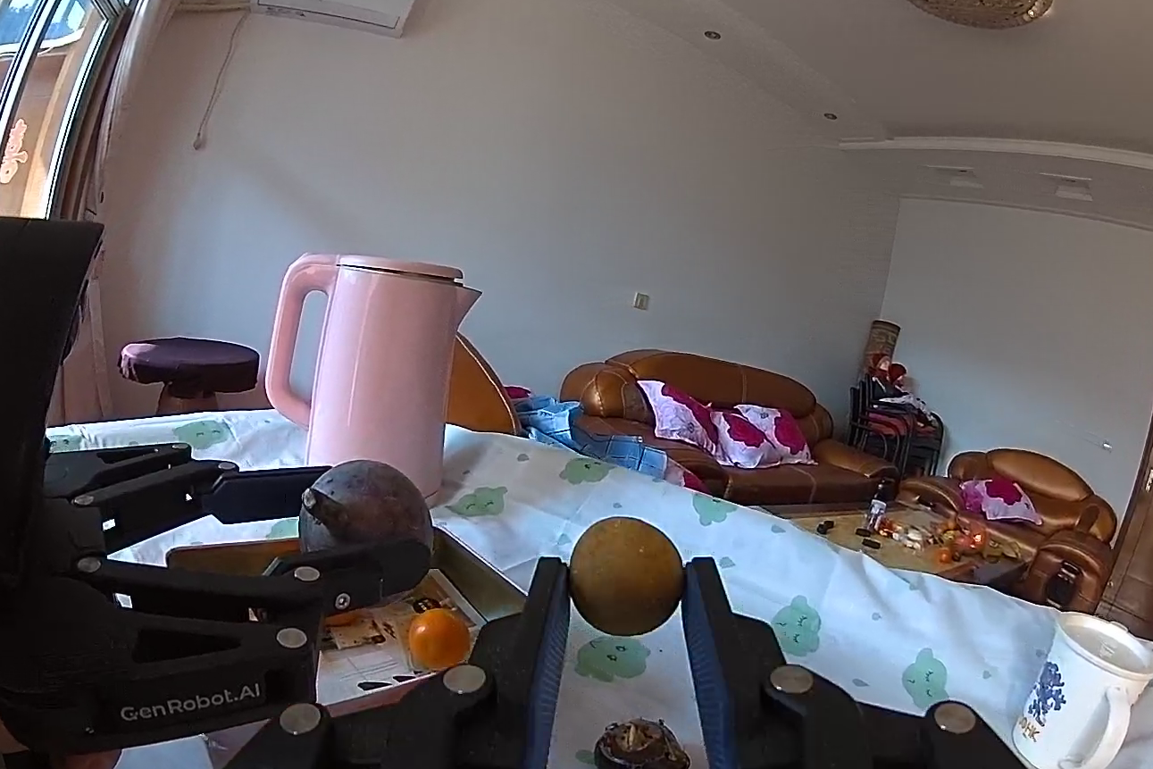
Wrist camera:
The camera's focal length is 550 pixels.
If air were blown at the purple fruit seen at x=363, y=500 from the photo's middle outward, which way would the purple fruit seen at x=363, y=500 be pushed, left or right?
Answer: left
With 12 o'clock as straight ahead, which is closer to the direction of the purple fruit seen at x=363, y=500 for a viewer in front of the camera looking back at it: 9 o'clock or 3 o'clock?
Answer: 3 o'clock
